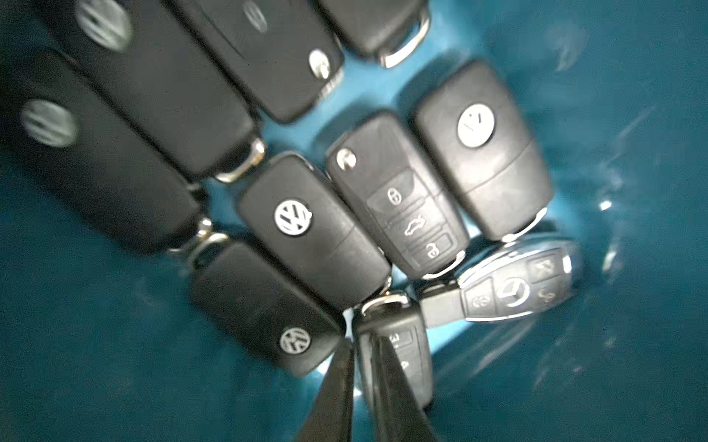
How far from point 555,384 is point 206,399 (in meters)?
0.136

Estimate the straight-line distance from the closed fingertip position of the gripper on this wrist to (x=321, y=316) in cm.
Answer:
2.0

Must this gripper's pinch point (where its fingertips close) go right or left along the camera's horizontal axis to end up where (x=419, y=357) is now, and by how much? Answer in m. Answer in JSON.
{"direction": "right", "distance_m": 0.025}

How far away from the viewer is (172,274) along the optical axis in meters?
0.098

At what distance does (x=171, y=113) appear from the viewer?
7.6 cm

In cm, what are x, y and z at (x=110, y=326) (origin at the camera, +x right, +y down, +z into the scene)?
(-7.8, 3.3, 7.7)

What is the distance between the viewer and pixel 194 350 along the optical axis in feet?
0.299

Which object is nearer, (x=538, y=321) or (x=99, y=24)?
(x=99, y=24)

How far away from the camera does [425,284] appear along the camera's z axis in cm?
11.2

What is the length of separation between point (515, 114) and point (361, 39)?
0.058m

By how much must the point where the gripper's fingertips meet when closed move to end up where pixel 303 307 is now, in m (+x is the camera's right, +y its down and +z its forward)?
(-0.023, -0.014, 0.005)

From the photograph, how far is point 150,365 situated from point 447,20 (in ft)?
0.486

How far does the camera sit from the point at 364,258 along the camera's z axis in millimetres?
98

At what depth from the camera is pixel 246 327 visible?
101 mm

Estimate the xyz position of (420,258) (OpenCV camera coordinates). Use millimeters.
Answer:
(25, 17, 99)

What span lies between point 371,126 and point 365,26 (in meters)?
0.028

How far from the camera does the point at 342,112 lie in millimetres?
94

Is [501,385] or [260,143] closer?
[260,143]

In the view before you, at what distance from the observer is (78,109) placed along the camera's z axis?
0.072 m

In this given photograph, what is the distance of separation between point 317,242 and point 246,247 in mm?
27

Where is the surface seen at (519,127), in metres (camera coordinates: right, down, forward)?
(0.057, -0.029, 0.088)

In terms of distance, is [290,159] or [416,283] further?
[416,283]

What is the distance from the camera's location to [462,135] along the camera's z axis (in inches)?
3.43

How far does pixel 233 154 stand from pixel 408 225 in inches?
2.64

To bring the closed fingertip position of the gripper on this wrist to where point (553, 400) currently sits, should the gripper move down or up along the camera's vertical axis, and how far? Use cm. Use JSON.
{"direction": "down", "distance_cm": 2.0}
